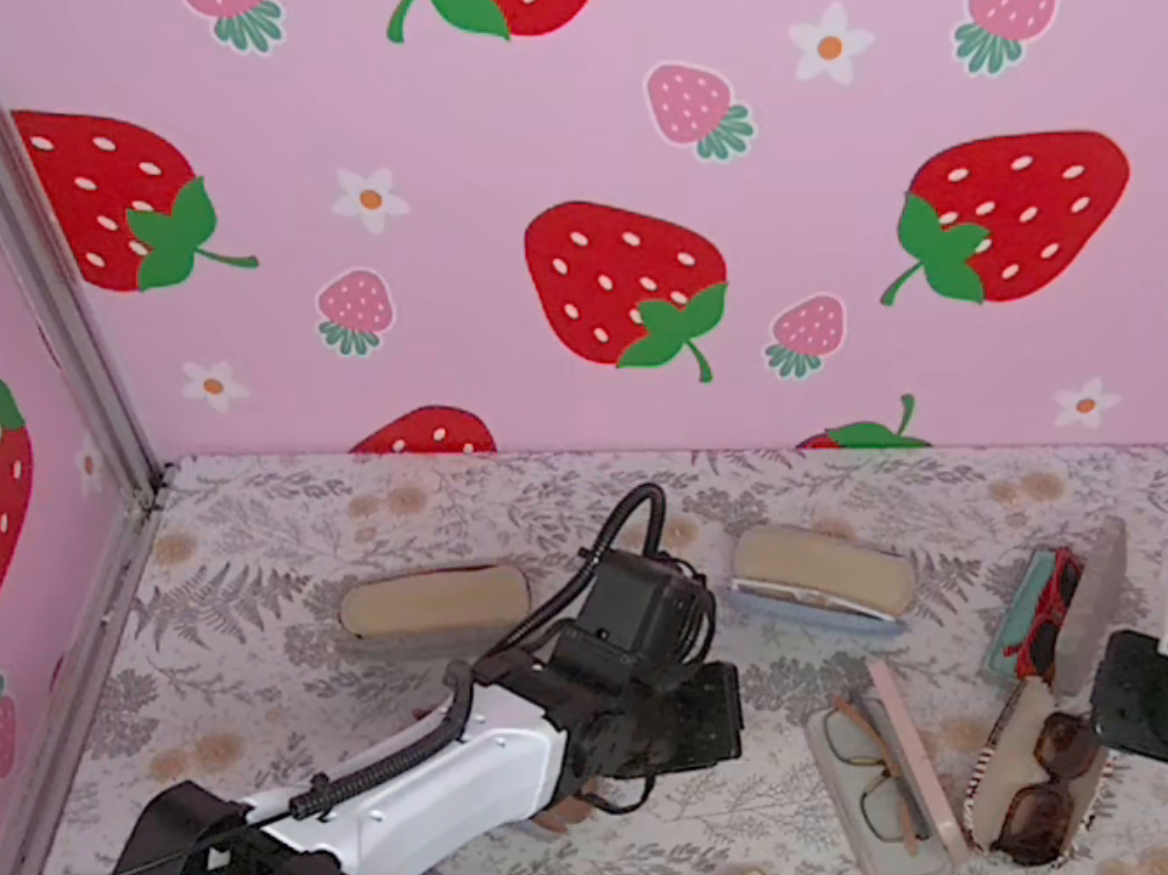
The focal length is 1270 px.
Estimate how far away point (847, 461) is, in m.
1.243
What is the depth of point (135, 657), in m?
1.103
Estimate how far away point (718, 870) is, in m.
0.968
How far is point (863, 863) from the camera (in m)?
0.966
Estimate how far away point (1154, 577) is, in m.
1.156
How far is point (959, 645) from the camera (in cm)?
110.8
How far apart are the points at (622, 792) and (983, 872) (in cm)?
28.6
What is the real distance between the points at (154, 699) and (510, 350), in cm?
43.7
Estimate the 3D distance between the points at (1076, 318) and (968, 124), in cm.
23.3
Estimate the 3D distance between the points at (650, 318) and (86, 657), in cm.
59.6
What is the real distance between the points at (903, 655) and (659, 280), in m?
0.394
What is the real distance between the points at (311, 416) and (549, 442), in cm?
22.7
